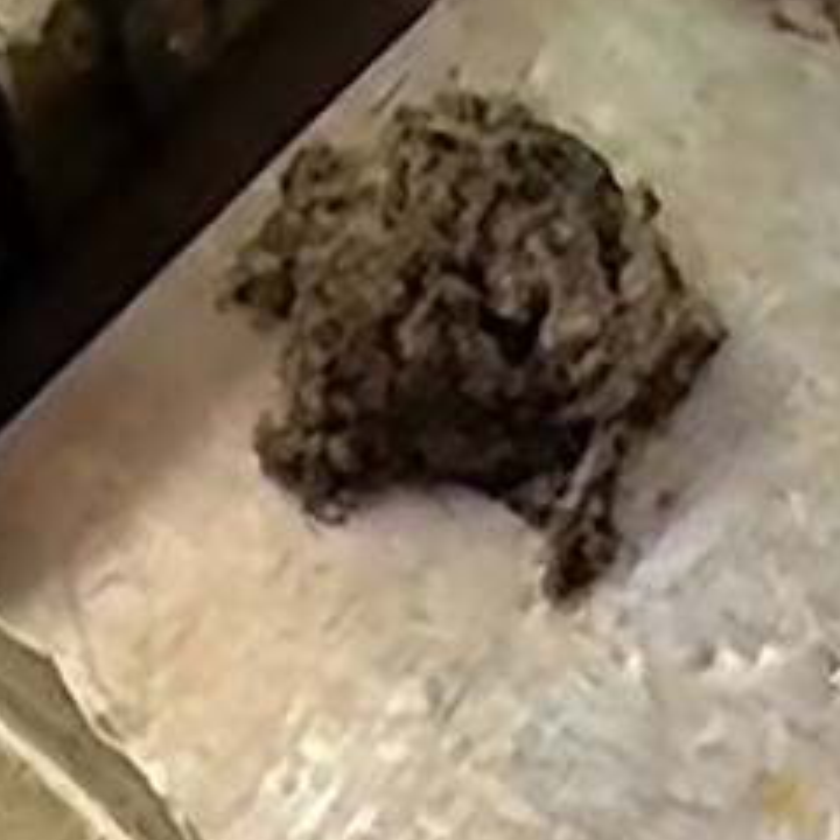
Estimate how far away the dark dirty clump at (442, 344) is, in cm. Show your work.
Opposite edges: (277, 183), (692, 388)
Physical size: about 19.3 cm
Size in the image = sqrt((692 - 277)^2 + (388 - 183)^2) = 463 px
Focal length: about 2200 px
Distance from the camera = focal length * physical size / size in the image = 2200 * 19.3 / 463 = 91.7 cm
